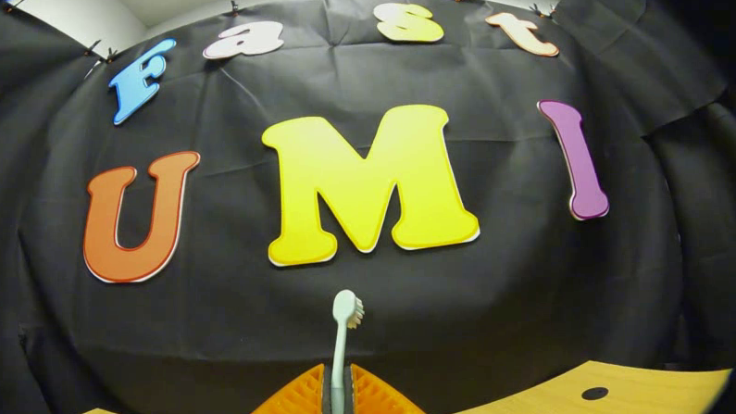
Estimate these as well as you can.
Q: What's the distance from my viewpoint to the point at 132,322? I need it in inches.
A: Roughly 12.8 inches from the viewpoint.
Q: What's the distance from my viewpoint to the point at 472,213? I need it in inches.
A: Roughly 18.1 inches from the viewpoint.
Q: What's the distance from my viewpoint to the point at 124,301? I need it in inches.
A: Roughly 13.3 inches from the viewpoint.
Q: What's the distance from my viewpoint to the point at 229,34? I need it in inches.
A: Roughly 23.5 inches from the viewpoint.
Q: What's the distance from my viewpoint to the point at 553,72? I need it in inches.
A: Roughly 23.4 inches from the viewpoint.
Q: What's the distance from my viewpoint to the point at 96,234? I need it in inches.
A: Roughly 14.9 inches from the viewpoint.
